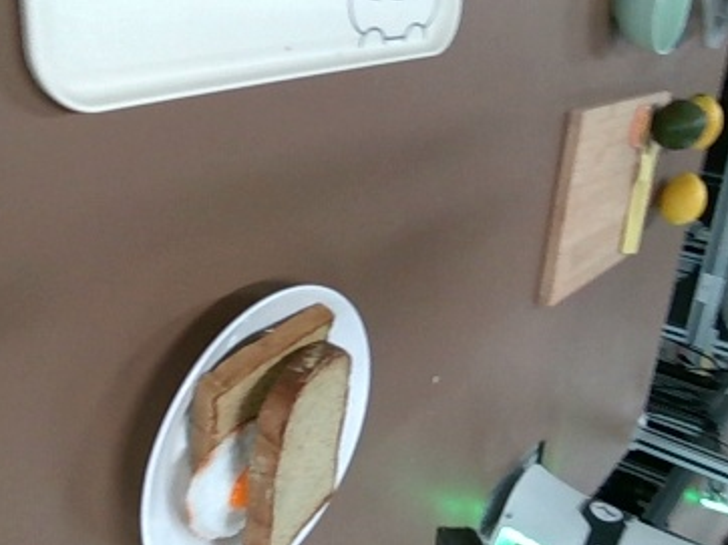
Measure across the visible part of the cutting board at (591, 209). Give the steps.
Actual span: about 24.5 cm
Endpoints: (569, 294), (621, 100)
Span in pixels = sqrt((621 - 569)^2 + (294 - 100)^2) = 201 px
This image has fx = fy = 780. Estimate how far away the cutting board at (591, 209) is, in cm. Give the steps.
Depth = focal length * actual span / span in pixels = 780 * 24.5 / 201 = 95.1 cm
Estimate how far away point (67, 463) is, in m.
0.43
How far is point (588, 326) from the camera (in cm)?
112.2
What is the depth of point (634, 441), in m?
1.58
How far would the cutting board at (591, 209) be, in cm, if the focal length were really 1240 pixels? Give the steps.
Depth = focal length * actual span / span in pixels = 1240 * 24.5 / 201 = 151.1 cm
